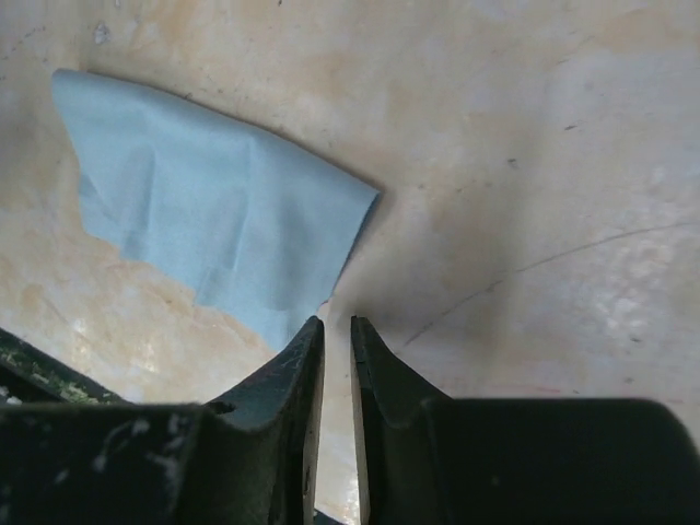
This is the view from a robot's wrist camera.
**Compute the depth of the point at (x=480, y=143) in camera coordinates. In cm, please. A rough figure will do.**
12 cm

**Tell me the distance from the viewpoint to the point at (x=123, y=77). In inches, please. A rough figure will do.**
7 in

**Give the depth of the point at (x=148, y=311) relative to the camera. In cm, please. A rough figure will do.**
19 cm

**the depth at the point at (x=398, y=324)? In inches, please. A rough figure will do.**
6 in

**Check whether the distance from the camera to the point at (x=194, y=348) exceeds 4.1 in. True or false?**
true

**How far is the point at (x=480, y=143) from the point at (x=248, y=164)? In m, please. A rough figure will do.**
0.08 m

